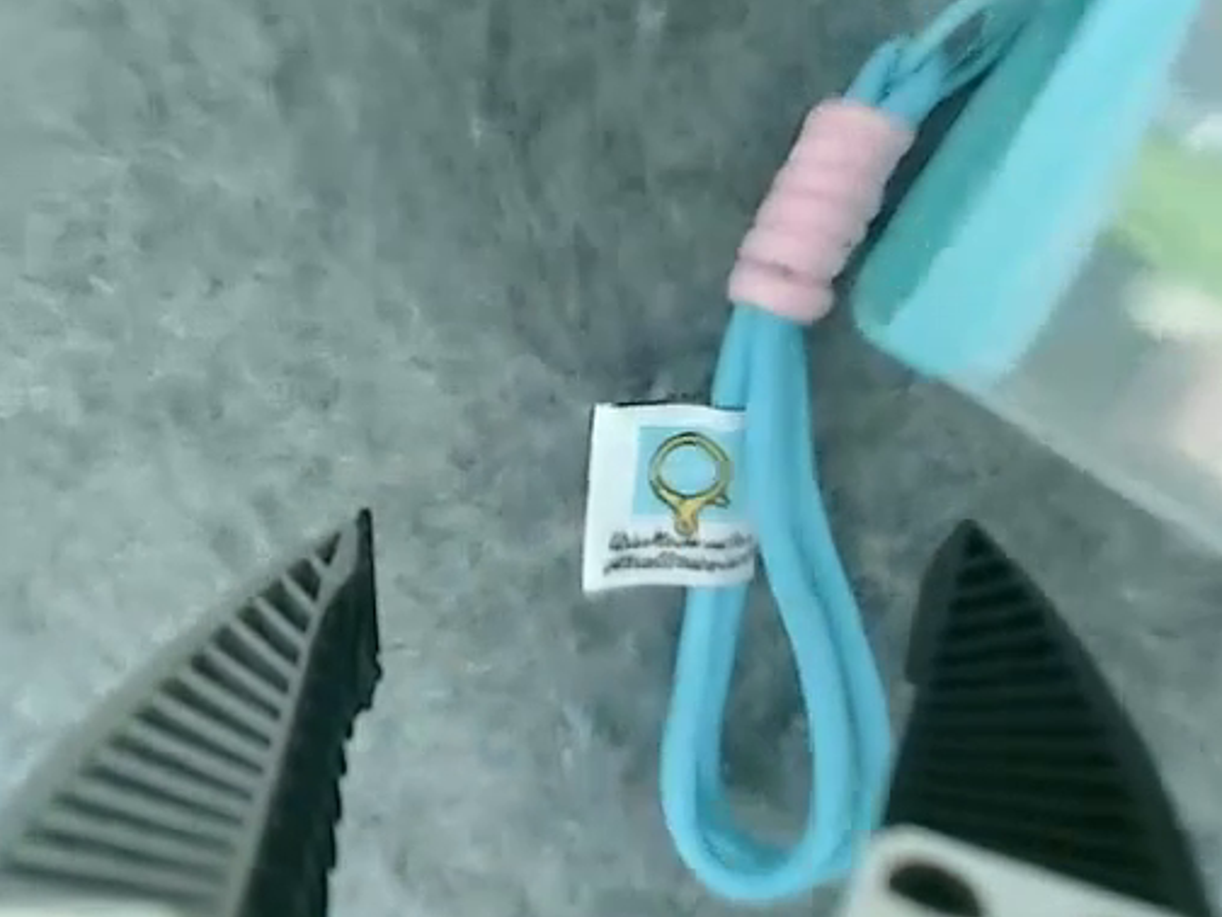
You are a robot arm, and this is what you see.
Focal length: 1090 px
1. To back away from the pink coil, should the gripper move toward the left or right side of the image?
left
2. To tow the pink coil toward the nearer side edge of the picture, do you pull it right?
yes
